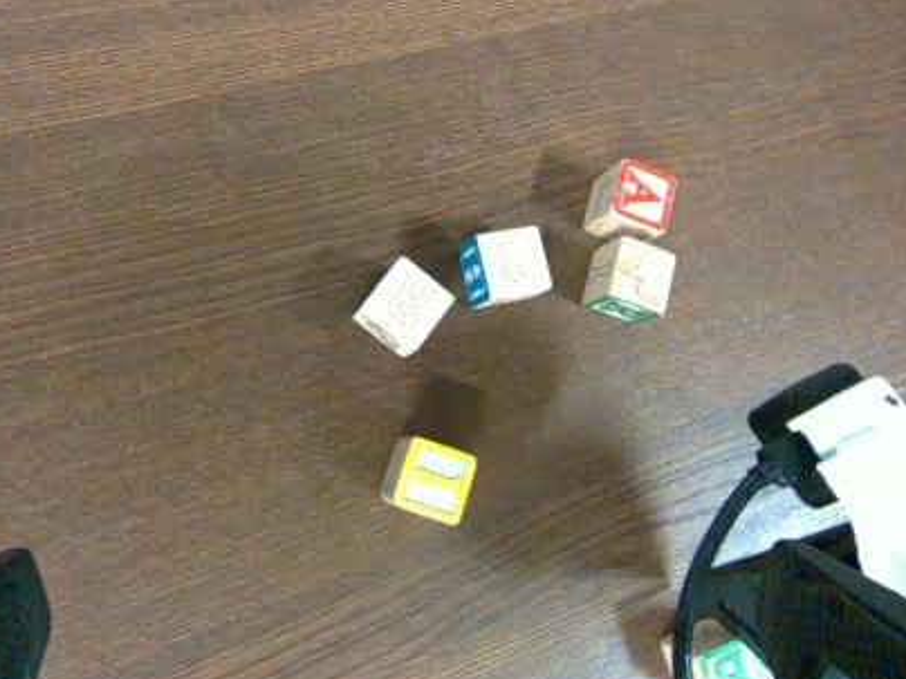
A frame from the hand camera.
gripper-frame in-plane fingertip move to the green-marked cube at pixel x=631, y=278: 10.5 centimeters to the right / 5.8 centimeters down
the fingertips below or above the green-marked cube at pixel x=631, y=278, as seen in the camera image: below
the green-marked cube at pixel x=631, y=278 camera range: 34.3 centimeters
